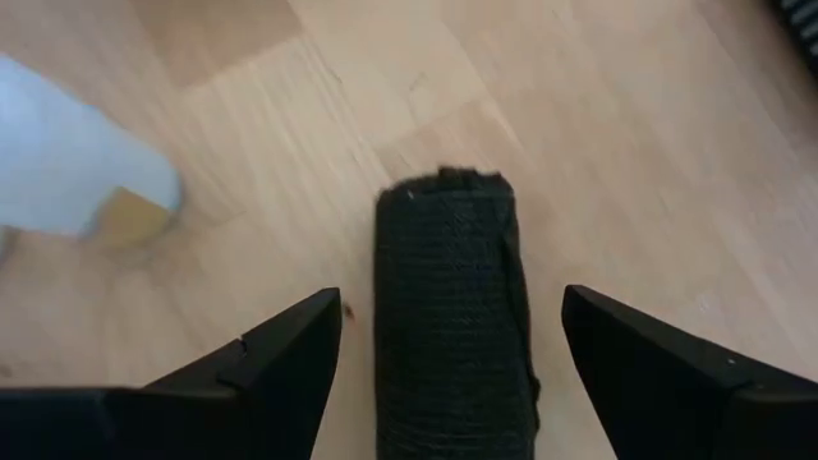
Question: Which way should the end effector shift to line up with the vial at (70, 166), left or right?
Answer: It's left for the vial at (70, 166).

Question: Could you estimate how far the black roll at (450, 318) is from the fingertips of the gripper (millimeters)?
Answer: It's 4 mm.

